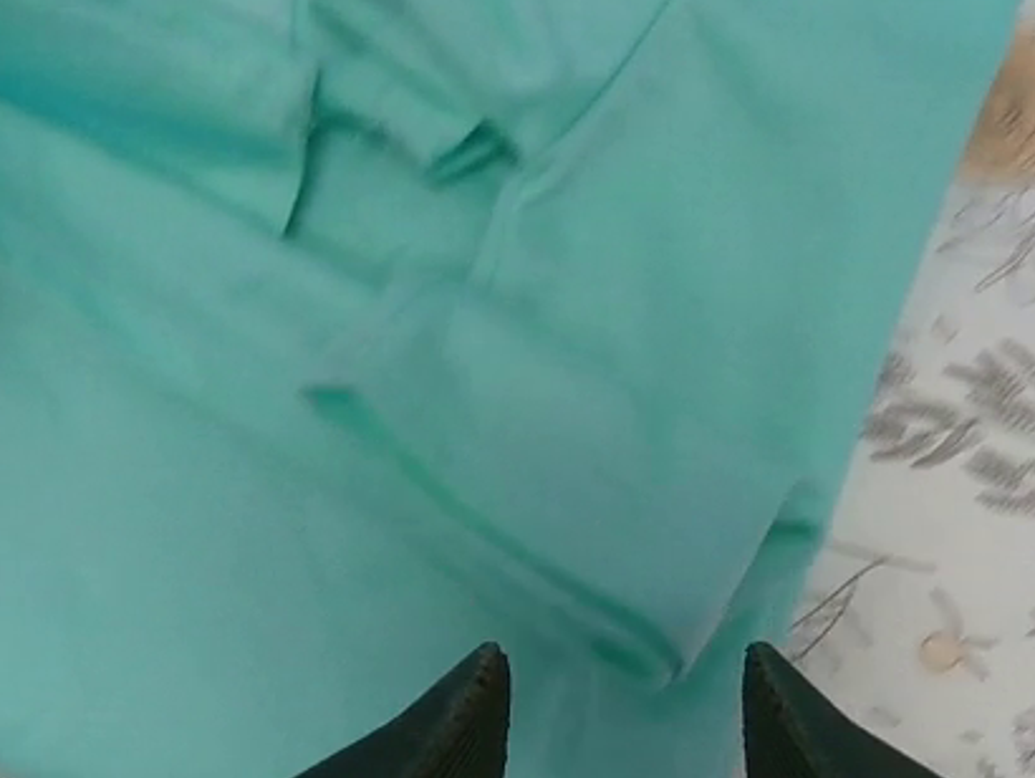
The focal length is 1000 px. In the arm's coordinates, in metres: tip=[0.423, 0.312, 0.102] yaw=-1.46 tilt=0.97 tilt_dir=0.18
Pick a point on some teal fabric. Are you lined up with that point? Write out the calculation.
Teal fabric: pixel (337, 304)
Spot straight below the gripper: (653, 655)
Error right in the picture: about -0.080 m
Error up in the picture: about 0.084 m
Picture right, in the arm's axes = (cos(yaw), sin(yaw)) = (cos(-1.46), sin(-1.46)) = (0.111, -0.994)
Picture up, in the arm's axes = (-sin(yaw), cos(yaw)) = (0.994, 0.111)
Move = error right * picture right + error up * picture up = -0.080 * (0.111, -0.994) + 0.084 * (0.994, 0.111) = (0.075, 0.089) m
Target = tip + move = (0.423, 0.312) + (0.075, 0.089) = (0.498, 0.401) m
Length of the move = sqrt(0.075^2 + 0.089^2) = 0.116 m
Lined up (within 0.02 m)? 0.116 >= 0.02, so no
